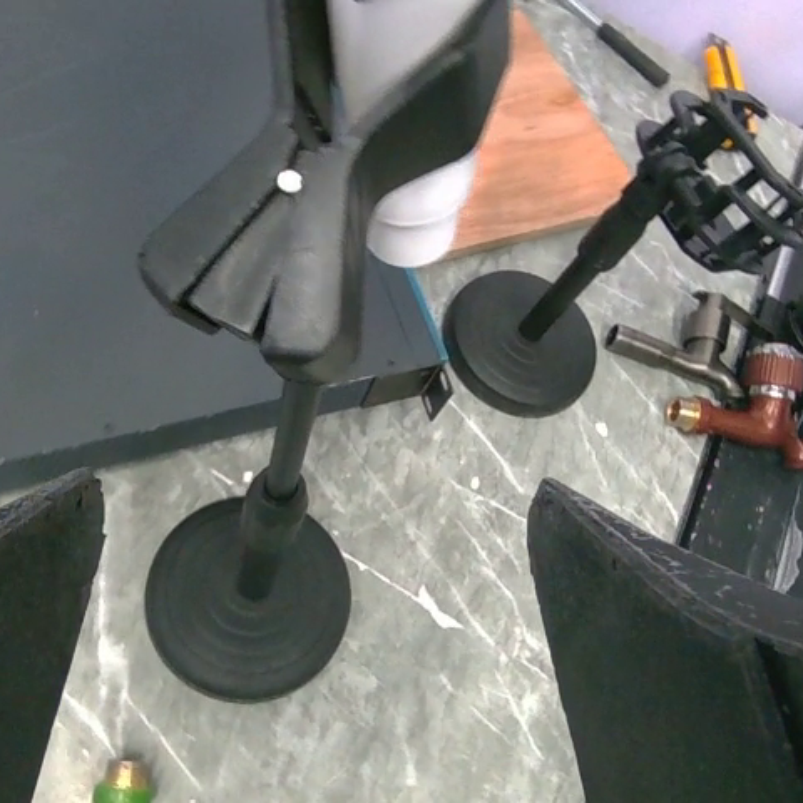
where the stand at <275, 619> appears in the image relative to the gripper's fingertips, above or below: Below.
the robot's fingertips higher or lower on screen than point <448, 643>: Higher.
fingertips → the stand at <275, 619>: 253 mm.
